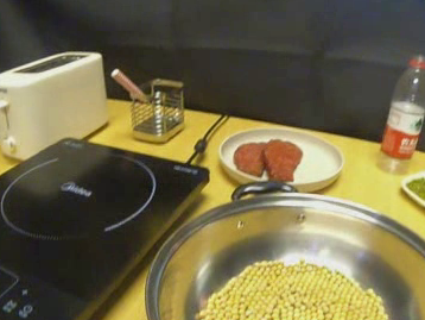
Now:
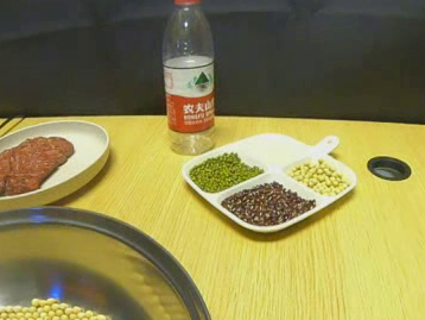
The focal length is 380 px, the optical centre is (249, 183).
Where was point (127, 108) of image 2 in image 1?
[327, 128]
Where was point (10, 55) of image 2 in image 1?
[232, 62]
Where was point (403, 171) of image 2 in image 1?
out of view
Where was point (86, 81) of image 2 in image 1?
[300, 100]
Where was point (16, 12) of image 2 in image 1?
[247, 28]
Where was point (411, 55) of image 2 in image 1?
out of view
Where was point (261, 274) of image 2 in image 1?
out of view
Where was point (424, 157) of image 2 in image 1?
out of view
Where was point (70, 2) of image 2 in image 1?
[303, 34]
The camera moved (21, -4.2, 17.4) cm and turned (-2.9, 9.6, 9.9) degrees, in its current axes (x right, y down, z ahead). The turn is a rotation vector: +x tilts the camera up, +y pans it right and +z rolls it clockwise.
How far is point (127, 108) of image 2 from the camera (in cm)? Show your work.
Same point in image 1: (327, 128)
Lens distortion: too large to triangulate
Depth by eye ~ 58.9 cm
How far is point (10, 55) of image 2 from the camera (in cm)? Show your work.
Same point in image 1: (232, 62)
Lens distortion: too large to triangulate
Depth by eye ~ 53.0 cm
